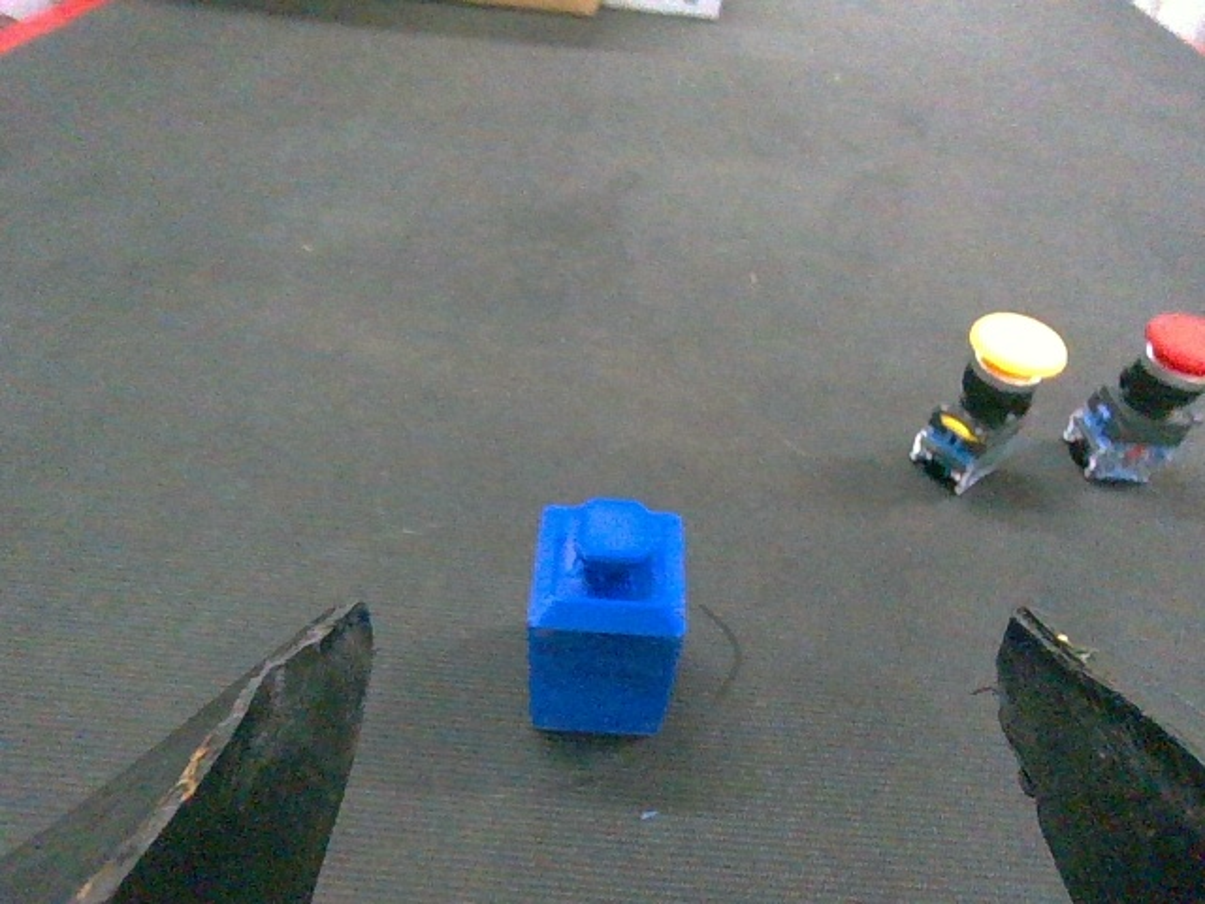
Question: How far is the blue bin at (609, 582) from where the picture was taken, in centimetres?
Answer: It's roughly 22.0 centimetres from the lens.

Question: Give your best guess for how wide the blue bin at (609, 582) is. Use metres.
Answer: Maybe 0.045 metres.

